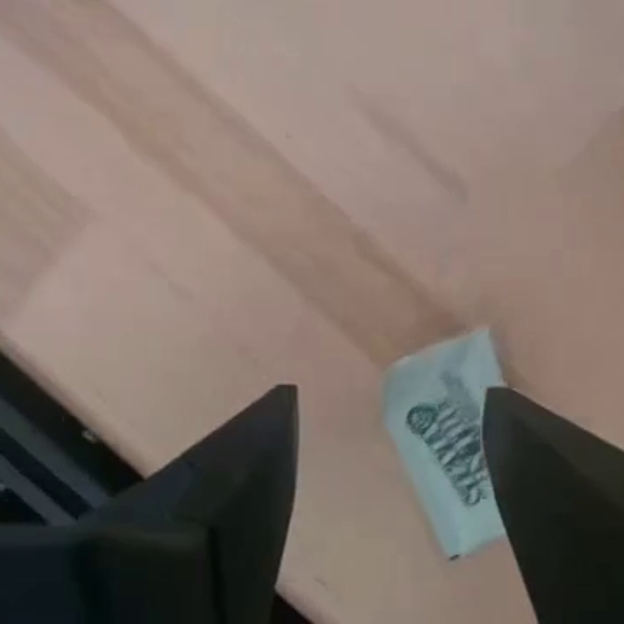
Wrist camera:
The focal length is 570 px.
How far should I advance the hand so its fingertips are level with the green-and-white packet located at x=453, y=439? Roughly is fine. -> The green-and-white packet located at x=453, y=439: 4 cm.
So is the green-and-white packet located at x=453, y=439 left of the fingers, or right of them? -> I'm going with right.
